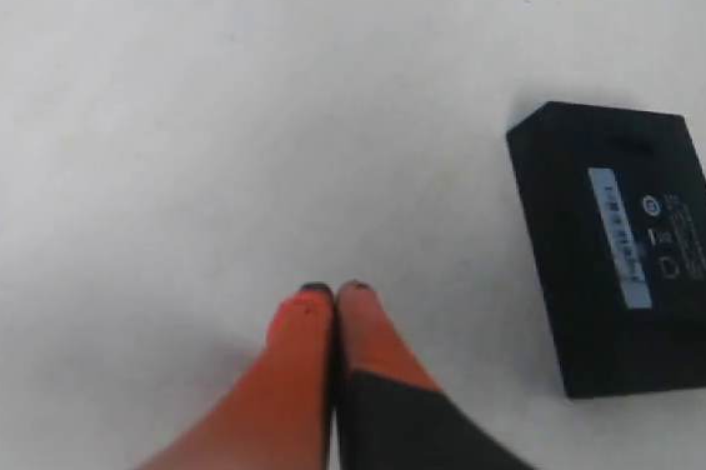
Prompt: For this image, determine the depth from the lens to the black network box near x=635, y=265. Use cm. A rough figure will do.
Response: 17

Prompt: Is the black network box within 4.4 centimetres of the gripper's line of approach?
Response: No.

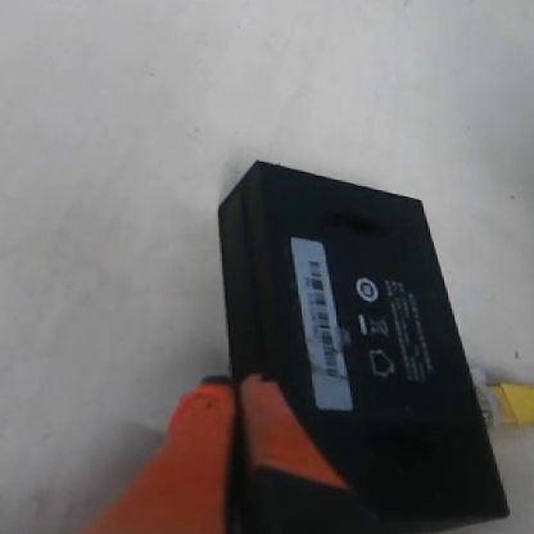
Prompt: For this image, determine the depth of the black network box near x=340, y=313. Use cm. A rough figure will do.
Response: 14

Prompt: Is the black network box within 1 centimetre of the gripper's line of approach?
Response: No.

